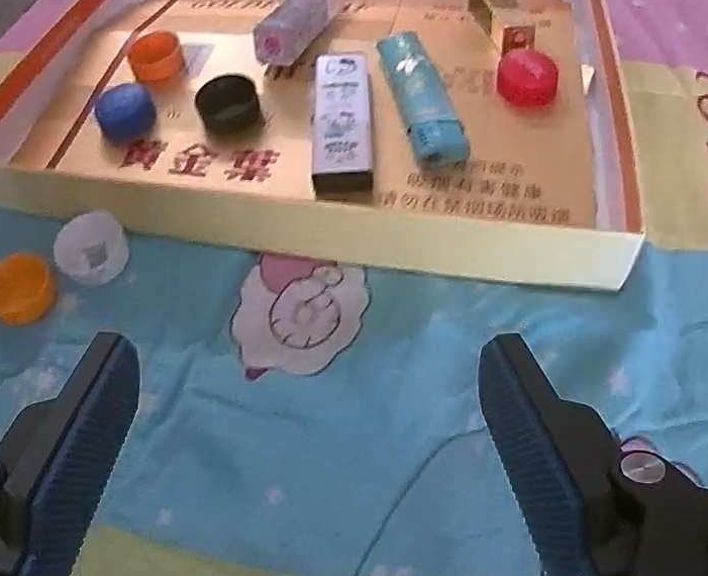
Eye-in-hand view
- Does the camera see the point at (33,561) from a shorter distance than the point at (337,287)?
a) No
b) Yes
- b)
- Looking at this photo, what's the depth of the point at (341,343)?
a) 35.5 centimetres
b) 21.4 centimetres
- b)
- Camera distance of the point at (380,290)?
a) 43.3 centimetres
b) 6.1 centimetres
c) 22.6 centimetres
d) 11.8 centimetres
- c)
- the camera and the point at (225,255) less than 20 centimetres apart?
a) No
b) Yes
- a)
